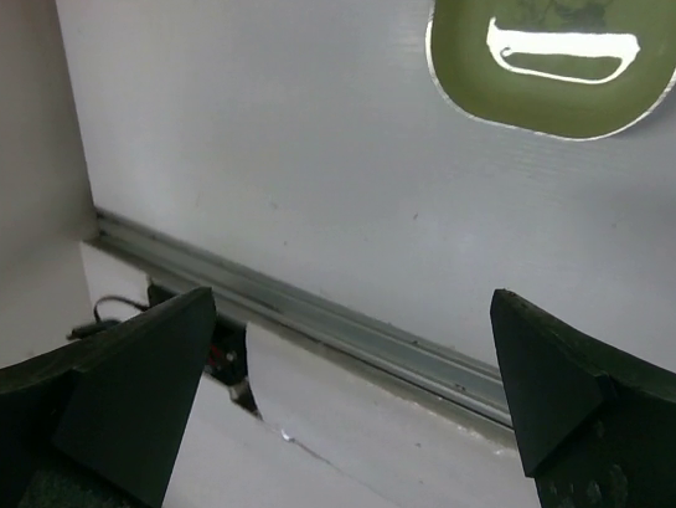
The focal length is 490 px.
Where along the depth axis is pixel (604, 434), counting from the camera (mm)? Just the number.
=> 76
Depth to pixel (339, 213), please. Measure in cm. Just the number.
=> 43.8
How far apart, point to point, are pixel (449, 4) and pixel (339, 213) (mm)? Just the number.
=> 200
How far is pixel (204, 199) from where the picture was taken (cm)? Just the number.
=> 56.4
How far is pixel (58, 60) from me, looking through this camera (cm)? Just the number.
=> 69.8
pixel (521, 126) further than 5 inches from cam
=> Yes.
